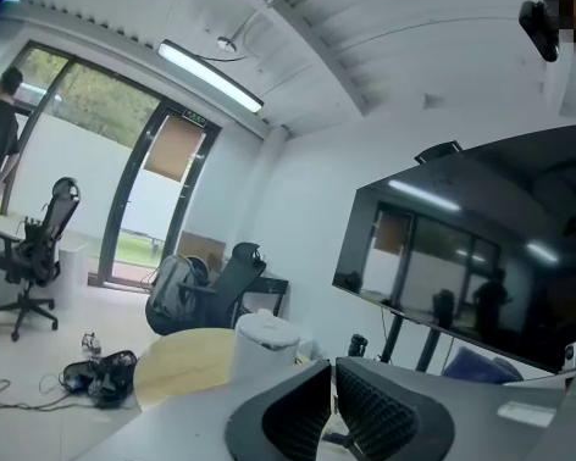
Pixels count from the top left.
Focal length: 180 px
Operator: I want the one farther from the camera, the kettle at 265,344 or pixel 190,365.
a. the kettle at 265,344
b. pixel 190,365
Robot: b
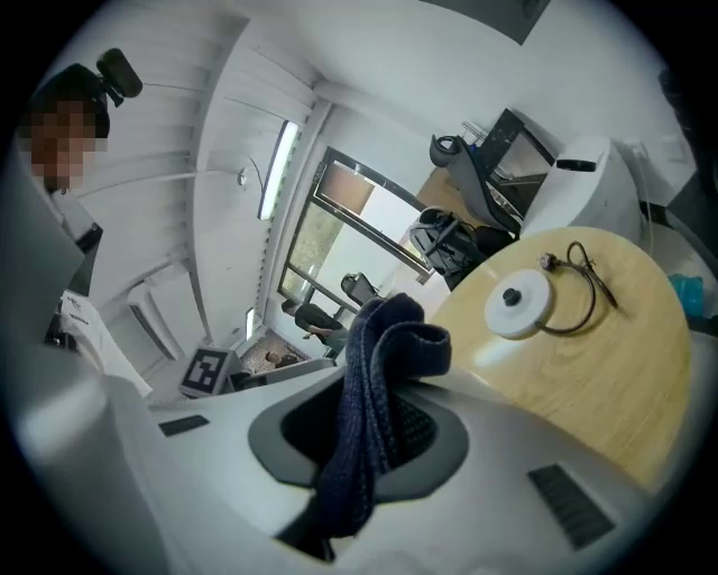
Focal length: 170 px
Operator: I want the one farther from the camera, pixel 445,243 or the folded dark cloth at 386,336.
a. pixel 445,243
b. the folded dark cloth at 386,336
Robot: a
